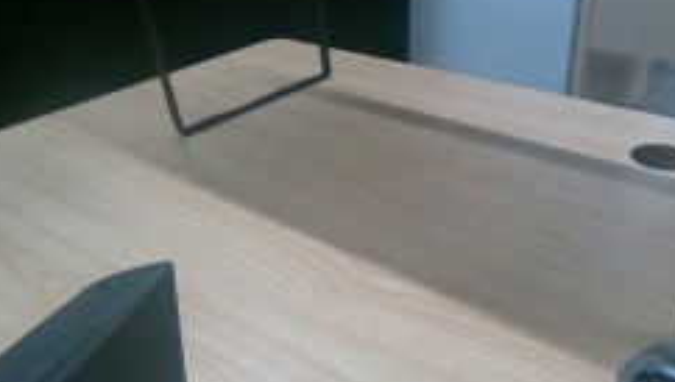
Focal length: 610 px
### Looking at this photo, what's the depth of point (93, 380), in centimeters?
7.2 cm

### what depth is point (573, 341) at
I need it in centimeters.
34.2 cm

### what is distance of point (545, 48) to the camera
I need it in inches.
70.2 in

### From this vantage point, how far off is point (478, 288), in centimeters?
39.5 cm

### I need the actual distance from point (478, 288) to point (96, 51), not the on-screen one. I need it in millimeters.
1236 mm

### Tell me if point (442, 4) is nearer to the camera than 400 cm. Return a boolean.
true

